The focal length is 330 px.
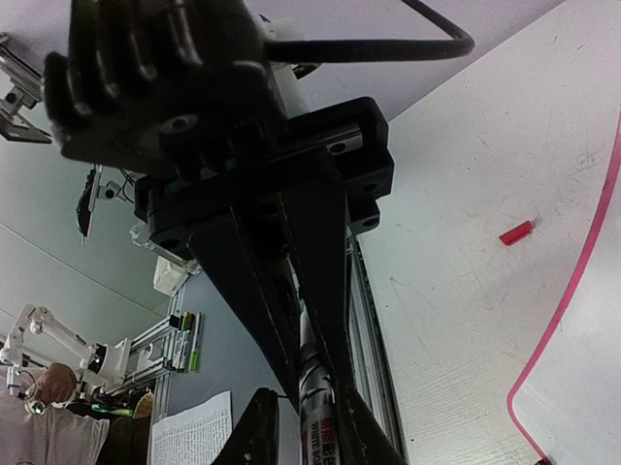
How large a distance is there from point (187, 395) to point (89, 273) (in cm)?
125.6

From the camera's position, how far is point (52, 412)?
2.604 feet

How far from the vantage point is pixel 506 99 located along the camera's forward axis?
43.7 centimetres

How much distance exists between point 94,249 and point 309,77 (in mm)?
1360

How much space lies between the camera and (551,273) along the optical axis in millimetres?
282

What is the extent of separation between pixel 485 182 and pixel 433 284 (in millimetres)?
157

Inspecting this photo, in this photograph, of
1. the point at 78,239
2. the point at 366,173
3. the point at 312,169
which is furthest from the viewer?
the point at 78,239

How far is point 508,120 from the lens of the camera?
1.369 feet

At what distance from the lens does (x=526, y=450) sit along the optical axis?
0.21m

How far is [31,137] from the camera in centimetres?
56.8

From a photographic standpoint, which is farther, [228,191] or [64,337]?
[64,337]

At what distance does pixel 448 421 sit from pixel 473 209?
0.859 ft

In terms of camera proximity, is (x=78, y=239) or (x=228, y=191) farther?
(x=78, y=239)

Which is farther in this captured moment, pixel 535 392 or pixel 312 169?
pixel 535 392

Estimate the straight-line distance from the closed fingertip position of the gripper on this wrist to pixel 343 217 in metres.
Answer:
0.06

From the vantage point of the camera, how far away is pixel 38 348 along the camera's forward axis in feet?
7.18

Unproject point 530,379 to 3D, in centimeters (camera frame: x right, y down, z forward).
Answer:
(16.9, 10.9, 19.3)

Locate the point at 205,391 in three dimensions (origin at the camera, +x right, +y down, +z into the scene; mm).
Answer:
(-190, 307, 577)

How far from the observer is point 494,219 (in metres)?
0.37

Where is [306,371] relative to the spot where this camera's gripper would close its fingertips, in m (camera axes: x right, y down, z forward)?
(-0.001, -0.004, 0.013)

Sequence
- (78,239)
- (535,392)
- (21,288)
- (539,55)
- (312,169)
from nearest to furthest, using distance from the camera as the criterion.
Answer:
1. (312,169)
2. (535,392)
3. (539,55)
4. (78,239)
5. (21,288)

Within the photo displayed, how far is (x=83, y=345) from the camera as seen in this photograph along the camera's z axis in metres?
0.82

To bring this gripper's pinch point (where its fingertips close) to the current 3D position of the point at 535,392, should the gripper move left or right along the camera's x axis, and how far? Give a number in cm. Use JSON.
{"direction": "right", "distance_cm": 17.1}

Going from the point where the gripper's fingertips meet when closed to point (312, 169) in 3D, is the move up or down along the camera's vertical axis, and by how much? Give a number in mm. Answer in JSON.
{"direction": "up", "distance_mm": 74}

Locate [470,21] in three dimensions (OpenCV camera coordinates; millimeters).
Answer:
(324, -412, 503)

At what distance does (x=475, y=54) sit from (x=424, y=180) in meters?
0.32

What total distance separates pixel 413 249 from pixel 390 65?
0.36 m
